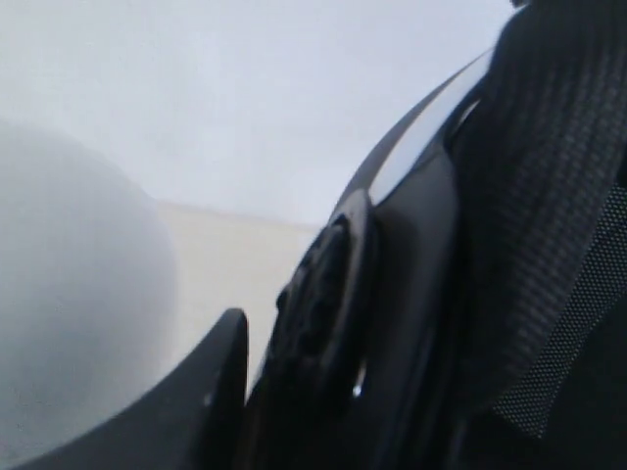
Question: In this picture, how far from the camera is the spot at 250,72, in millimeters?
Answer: 571 millimeters.

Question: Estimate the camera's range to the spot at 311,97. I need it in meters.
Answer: 0.573 meters.

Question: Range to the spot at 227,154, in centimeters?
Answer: 65.3 centimeters.

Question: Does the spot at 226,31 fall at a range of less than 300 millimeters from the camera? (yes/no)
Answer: No.

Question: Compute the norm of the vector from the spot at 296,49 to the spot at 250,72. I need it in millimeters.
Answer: 66 millimeters.

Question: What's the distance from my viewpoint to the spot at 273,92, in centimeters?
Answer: 58.1 centimeters.

